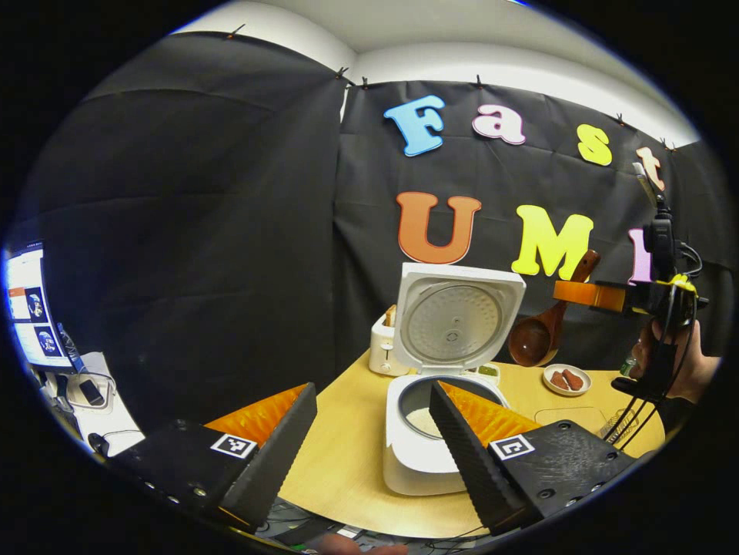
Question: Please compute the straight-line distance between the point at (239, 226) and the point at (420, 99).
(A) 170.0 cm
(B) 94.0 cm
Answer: B

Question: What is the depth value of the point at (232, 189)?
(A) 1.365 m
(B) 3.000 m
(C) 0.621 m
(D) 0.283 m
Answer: C

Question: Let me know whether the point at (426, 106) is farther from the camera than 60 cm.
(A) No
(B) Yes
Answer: B

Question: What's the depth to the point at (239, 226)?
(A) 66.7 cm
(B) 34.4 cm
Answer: A

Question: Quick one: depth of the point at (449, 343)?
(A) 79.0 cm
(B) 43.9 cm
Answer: B

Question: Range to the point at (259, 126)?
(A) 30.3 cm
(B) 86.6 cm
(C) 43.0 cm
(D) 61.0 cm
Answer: D

